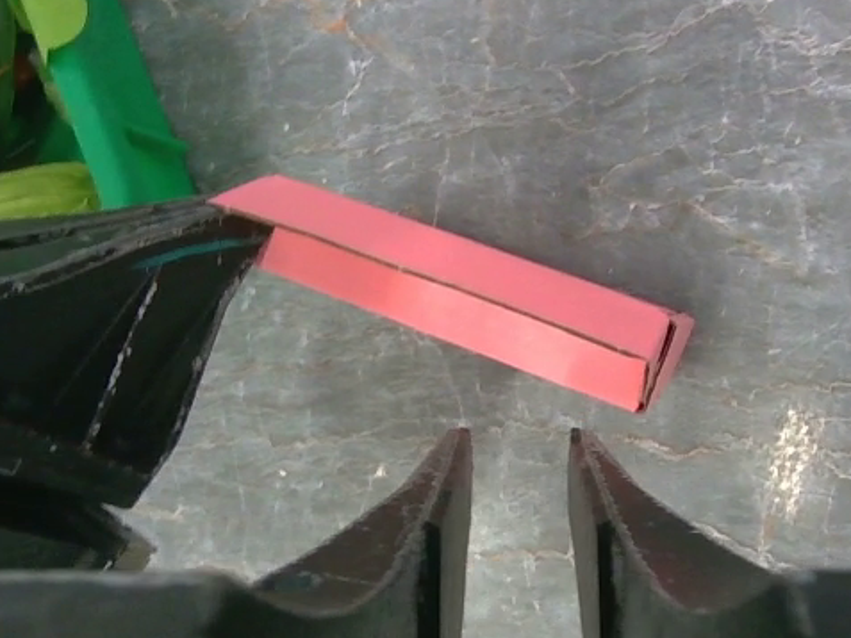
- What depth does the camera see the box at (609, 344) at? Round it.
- It's roughly 0.18 m from the lens.
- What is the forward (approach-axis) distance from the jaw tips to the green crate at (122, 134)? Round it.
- 0.14 m in the pointing direction.
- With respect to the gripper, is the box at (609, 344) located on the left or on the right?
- It's right for the box at (609, 344).
